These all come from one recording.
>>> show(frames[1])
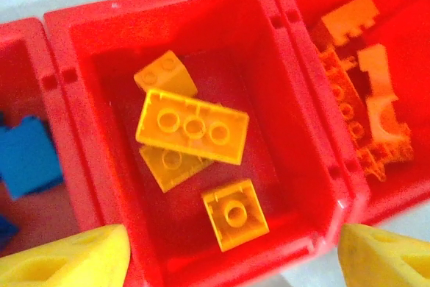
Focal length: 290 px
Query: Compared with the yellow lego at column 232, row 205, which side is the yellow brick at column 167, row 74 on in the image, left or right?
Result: left
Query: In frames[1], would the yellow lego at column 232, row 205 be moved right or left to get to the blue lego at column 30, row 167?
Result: left
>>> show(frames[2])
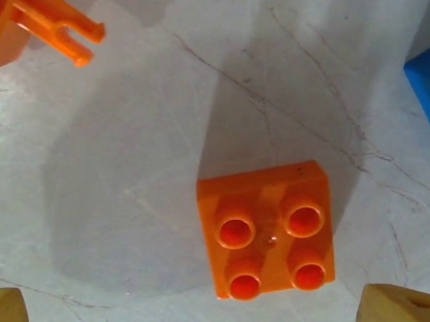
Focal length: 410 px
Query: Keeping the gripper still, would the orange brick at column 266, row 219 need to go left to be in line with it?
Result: yes
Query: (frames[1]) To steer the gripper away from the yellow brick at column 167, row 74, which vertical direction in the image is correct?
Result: down
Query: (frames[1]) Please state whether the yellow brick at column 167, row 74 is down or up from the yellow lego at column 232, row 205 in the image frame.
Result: up
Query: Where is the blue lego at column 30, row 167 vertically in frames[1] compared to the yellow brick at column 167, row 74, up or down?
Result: down
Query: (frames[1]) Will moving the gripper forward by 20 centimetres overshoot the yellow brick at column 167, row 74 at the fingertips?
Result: yes
